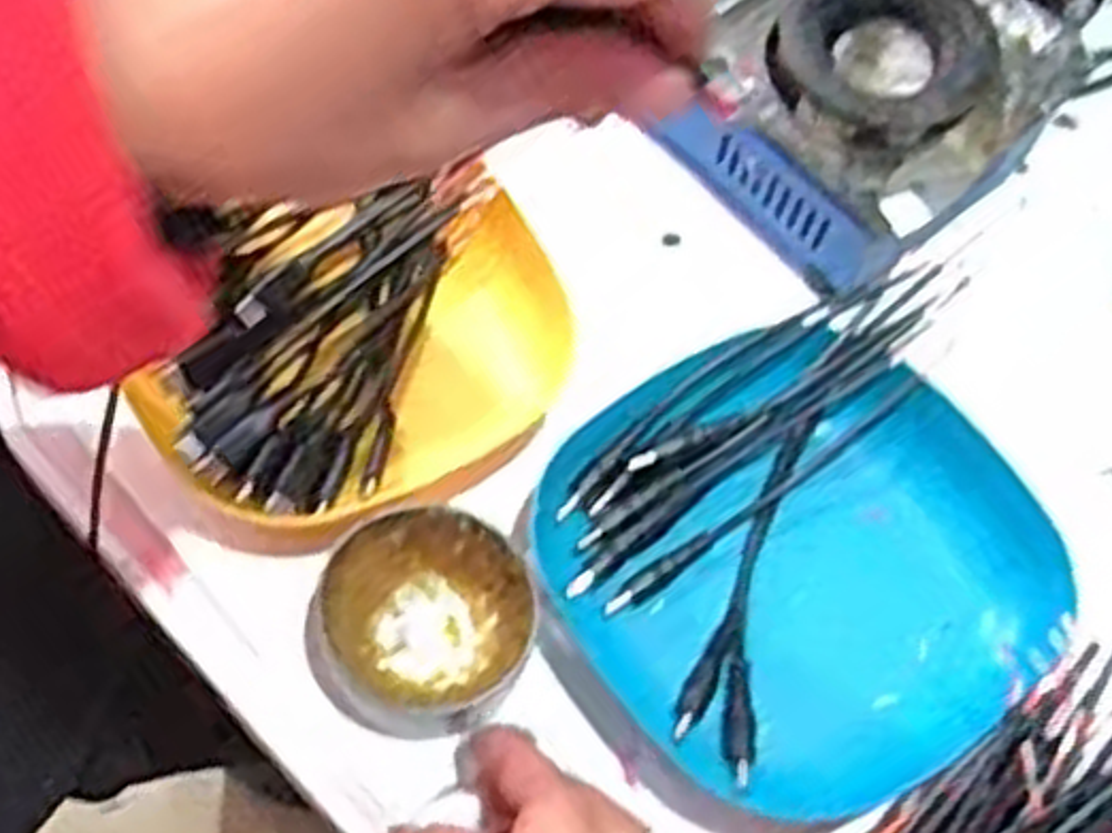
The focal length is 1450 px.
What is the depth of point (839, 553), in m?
0.42
